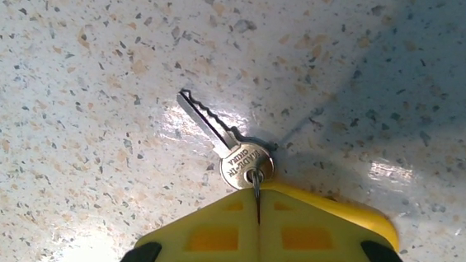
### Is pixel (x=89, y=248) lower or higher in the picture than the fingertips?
In the picture, pixel (x=89, y=248) appears lower than the fingertips.

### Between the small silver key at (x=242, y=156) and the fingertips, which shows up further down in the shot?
The fingertips are further down in the shot.

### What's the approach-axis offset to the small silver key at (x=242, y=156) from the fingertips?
Estimated 1.2 cm.

